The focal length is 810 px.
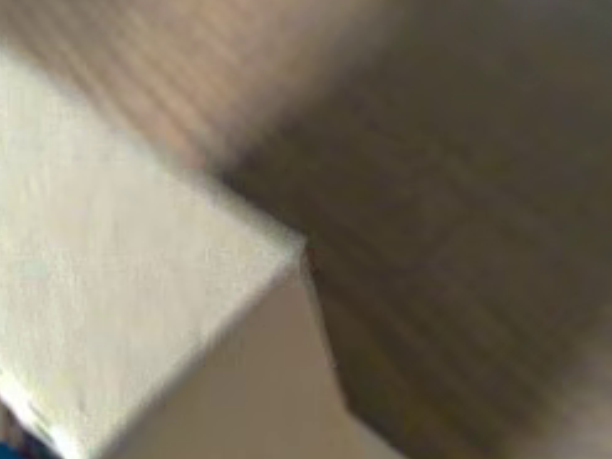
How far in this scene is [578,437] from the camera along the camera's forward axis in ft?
0.970

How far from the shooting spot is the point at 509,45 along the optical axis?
340mm

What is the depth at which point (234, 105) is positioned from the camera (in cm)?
38.5

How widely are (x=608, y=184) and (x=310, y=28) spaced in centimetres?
15.0

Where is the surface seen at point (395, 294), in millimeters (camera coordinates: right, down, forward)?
(36, 27, 334)

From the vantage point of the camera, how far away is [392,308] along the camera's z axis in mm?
333

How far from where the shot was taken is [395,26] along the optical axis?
0.362 metres

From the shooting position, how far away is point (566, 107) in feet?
1.067

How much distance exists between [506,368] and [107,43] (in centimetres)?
26.3

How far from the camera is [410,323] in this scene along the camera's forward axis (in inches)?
12.92

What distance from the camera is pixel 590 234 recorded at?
31.1 centimetres

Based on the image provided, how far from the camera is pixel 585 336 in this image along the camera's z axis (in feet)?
0.994

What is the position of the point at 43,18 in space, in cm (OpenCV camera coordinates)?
(-14.9, -11.9, 44.7)

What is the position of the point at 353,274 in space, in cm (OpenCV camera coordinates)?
(1.9, 1.9, 34.3)
